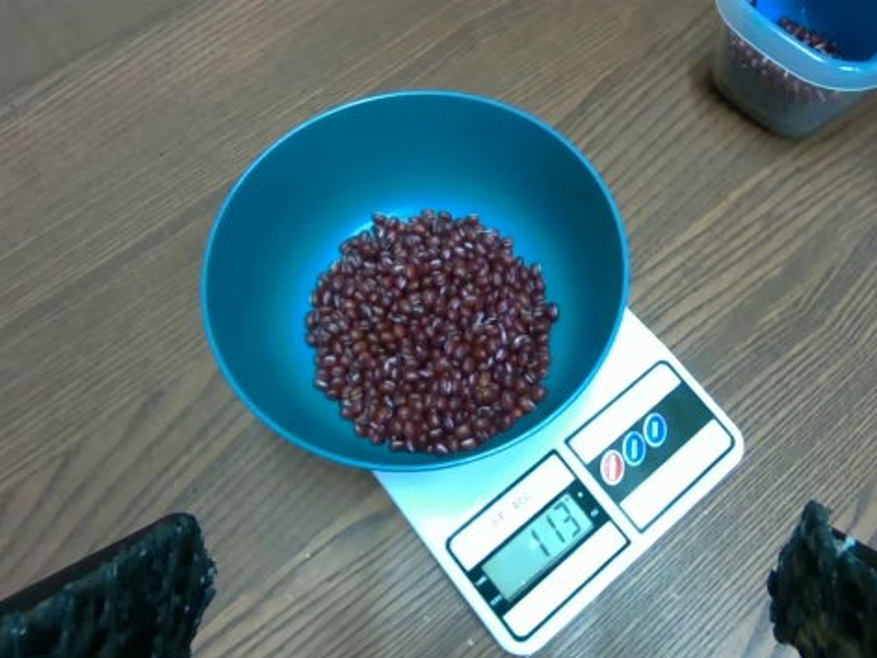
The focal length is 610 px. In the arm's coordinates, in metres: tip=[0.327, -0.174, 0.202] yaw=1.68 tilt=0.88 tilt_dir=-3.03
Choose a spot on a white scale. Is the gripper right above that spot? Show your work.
White scale: at (547, 530)
Spot straight below the gripper: (500, 586)
Gap right in the image ≈ 0.021 m
Gap up in the image ≈ 0.024 m
Image right, in the arm's axes = (cos(yaw), sin(yaw)) = (cos(1.68), sin(1.68)) = (-0.109, 0.994)
Image up, in the arm's axes = (-sin(yaw), cos(yaw)) = (-0.994, -0.109)
Move = gap right * image right + gap up * image up = 0.021 * (-0.109, 0.994) + 0.024 * (-0.994, -0.109) = (-0.026, 0.018) m
Target = tip + move = (0.327, -0.174) + (-0.026, 0.018) = (0.301, -0.156) m
Distance to move = sqrt((-0.026)^2 + 0.018^2) = 0.032 m
Lined up (within 0.02 m)? 0.032 >= 0.02, so no
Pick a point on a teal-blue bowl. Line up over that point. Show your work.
Teal-blue bowl: at (413, 274)
Spot straight below the gripper: (500, 586)
Gap right in the image ≈ -0.044 m
Gap up in the image ≈ 0.137 m
Image right, in the arm's axes = (cos(yaw), sin(yaw)) = (cos(1.68), sin(1.68)) = (-0.109, 0.994)
Image up, in the arm's axes = (-sin(yaw), cos(yaw)) = (-0.994, -0.109)
Move = gap right * image right + gap up * image up = -0.044 * (-0.109, 0.994) + 0.137 * (-0.994, -0.109) = (-0.131, -0.059) m
Target = tip + move = (0.327, -0.174) + (-0.131, -0.059) = (0.196, -0.233) m
Distance to move = sqrt((-0.131)^2 + (-0.059)^2) = 0.144 m
Lined up before the move (within 0.02 m)? 0.144 >= 0.02, so no
